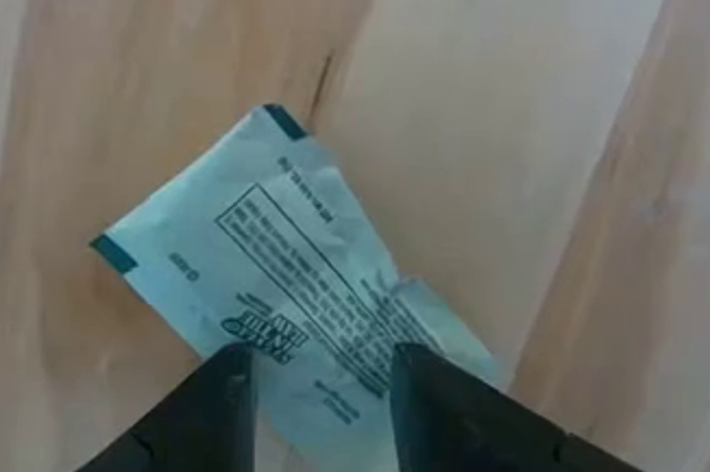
Operator: I need to point straight at the green packet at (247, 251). How much left/right, how much up/down?
1: left 1.2 centimetres, down 2.2 centimetres 2: left 1.2 centimetres, up 2.2 centimetres
Robot: 2
Operator: How far off is the green packet from whoever took this picture?
1: 47.5 centimetres 2: 16.4 centimetres 3: 9.7 centimetres 4: 27.9 centimetres
Robot: 3
